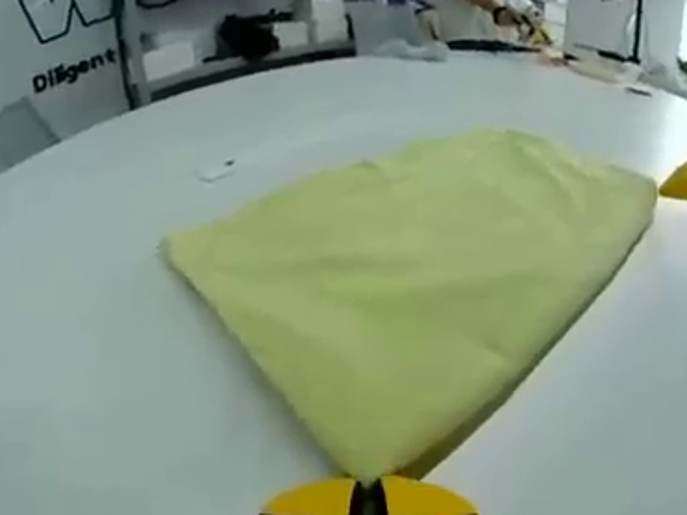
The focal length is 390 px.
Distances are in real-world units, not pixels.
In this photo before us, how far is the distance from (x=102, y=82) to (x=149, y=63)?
2.117 ft

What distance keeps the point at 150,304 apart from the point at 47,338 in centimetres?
7.8

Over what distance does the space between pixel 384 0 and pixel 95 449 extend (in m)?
2.624

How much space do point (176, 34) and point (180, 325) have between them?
2.178 metres

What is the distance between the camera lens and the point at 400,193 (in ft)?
0.908

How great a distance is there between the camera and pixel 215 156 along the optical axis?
15.60 inches

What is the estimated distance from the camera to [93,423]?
14.2 cm

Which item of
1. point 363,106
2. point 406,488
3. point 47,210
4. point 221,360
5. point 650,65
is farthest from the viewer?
point 650,65

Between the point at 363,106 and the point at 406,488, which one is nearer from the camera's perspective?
the point at 406,488

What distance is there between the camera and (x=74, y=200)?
14.20 inches

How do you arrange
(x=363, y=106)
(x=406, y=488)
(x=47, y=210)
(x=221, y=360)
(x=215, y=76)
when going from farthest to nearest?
(x=215, y=76) → (x=363, y=106) → (x=47, y=210) → (x=221, y=360) → (x=406, y=488)

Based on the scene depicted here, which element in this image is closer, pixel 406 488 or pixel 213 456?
pixel 406 488

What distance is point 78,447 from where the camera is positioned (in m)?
0.131

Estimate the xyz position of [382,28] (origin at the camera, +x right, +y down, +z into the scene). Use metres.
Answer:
(0.207, -1.390, 2.081)

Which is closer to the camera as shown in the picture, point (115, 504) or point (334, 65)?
point (115, 504)

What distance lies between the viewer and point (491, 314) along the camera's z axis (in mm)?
171

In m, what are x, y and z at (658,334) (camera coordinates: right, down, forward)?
(0.168, 0.036, 0.158)

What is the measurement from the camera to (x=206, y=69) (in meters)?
1.735

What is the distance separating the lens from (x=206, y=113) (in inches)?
22.85

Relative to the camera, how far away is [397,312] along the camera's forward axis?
0.563 ft

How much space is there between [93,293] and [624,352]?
0.310m

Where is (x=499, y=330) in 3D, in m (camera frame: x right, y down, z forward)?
(0.069, 0.031, 0.162)

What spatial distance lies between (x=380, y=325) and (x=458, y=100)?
493 millimetres
